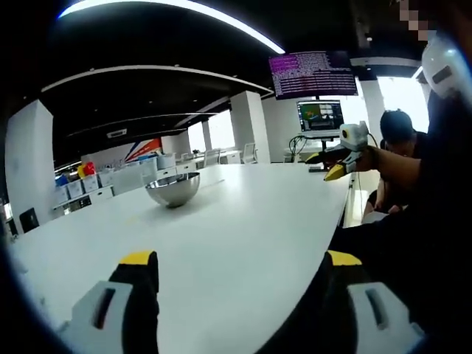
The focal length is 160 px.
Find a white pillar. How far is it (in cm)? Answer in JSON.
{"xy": [248, 121], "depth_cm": 441.6}
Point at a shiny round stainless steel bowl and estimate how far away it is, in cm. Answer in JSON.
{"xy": [174, 191], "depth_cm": 42.3}
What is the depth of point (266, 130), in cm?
518.3
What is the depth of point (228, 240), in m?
0.274
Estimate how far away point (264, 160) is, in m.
4.890
